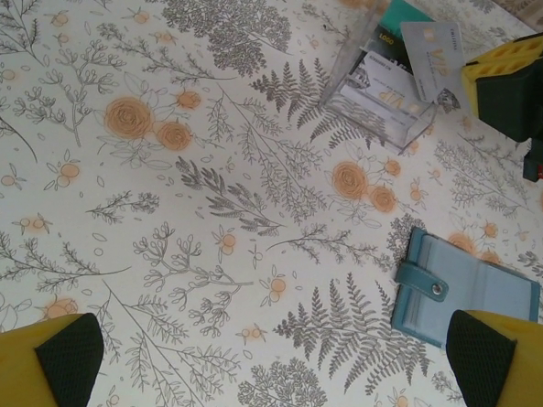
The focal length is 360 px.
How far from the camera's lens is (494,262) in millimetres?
397

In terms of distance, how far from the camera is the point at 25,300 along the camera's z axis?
249 mm

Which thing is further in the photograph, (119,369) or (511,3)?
(511,3)

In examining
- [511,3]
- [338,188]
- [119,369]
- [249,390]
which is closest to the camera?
[119,369]

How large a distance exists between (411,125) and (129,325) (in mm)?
323

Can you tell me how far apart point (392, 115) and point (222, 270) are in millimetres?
229

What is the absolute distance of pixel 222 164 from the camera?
322 millimetres

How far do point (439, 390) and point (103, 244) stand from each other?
32.8 cm

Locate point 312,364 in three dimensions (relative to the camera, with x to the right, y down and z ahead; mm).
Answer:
(35, 137, 304)

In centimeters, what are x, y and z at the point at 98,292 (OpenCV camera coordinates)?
(-13.0, 6.7, 26.5)

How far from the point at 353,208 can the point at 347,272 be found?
63 millimetres

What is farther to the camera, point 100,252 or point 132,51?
point 132,51

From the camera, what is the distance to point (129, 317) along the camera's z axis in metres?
0.27

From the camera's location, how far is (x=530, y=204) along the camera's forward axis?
1.435 ft

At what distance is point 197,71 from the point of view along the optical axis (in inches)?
13.23

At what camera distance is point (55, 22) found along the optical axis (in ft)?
1.00

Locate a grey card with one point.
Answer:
(433, 56)

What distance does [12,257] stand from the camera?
253mm
